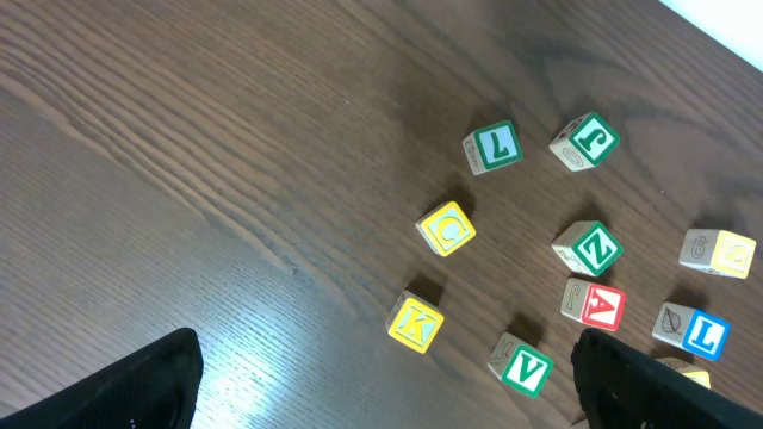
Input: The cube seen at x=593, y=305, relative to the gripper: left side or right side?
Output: right
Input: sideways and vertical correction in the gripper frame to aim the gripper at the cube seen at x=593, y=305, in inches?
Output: right by 6.0, down by 4.3
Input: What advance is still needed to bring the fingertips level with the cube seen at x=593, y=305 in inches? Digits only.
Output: 6.0
